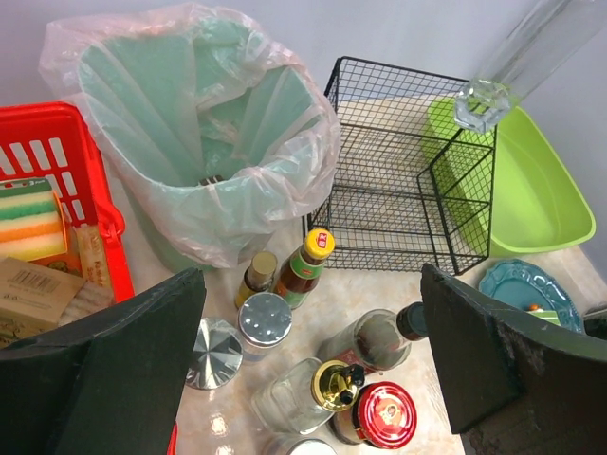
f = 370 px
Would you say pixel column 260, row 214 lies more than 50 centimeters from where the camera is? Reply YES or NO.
NO

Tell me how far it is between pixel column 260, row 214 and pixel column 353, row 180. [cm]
38.1 centimeters

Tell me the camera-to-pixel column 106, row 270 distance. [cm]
44.0 centimeters

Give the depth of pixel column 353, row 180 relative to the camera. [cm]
70.5 centimeters

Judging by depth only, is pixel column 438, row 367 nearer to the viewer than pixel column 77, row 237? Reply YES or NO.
YES

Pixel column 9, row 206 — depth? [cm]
38.3 centimeters

